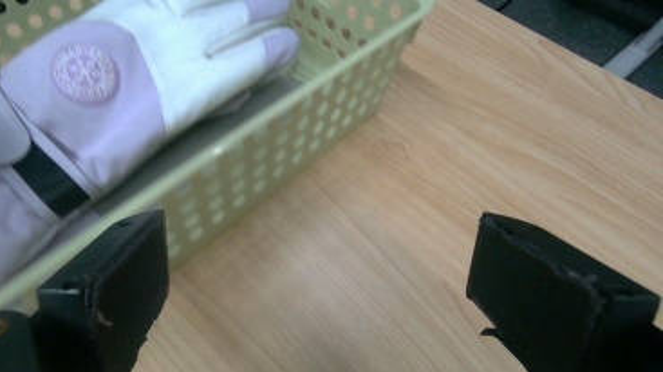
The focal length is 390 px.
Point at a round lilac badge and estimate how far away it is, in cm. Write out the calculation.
Pixel: (84, 69)
Edges: (84, 46), (84, 102)
Size in the image = 102 - 46 = 56 px
True size ~ 2.9 cm
Distance from the camera = focal length * true size / size in the image = 390 * 2.9 / 56 = 20.2 cm
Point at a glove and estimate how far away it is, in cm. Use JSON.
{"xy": [28, 139], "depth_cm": 17.7}
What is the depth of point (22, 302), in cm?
12.2
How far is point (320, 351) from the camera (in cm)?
20.2
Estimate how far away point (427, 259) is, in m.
0.23
